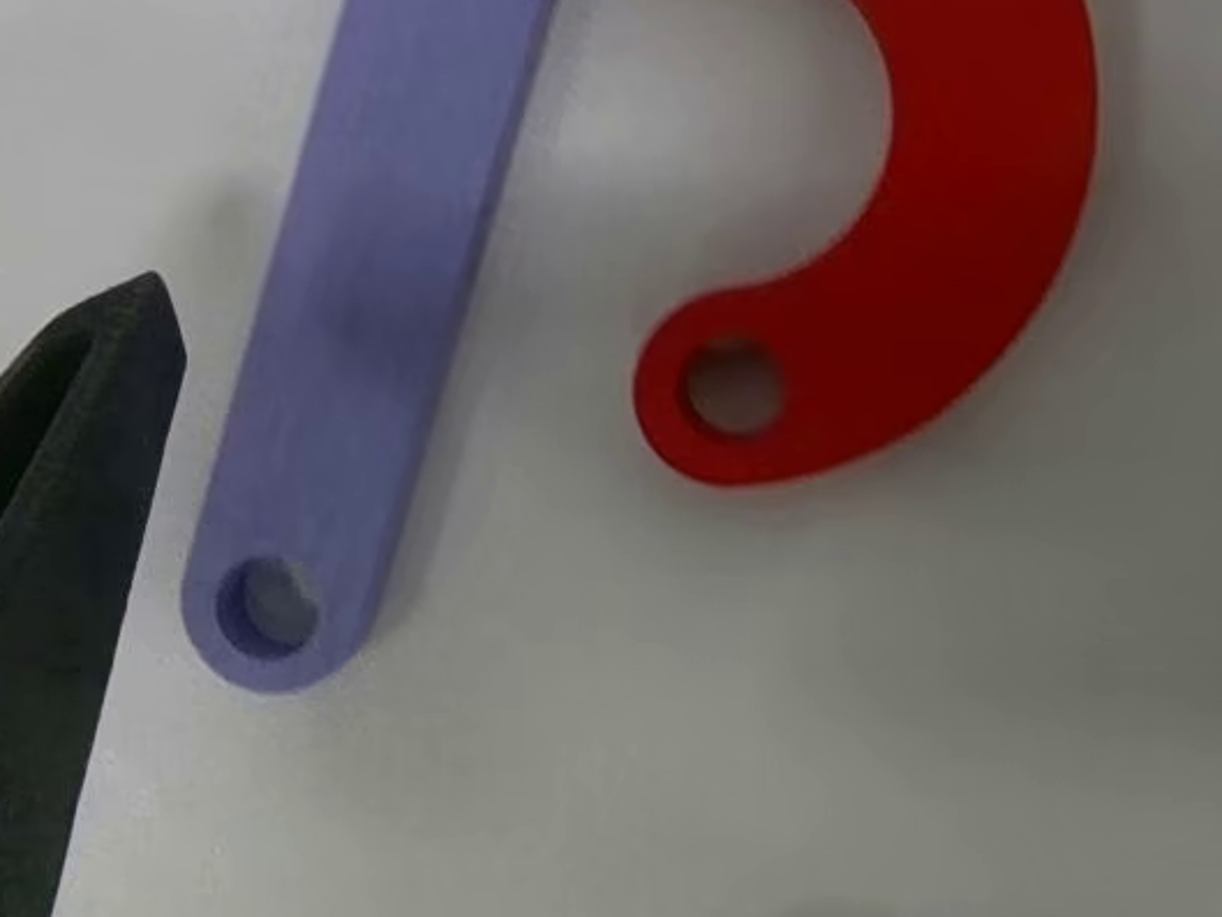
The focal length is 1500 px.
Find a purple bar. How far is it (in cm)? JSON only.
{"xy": [384, 234], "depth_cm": 13.9}
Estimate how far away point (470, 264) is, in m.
0.14
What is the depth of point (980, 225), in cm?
13.4
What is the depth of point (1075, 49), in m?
0.13
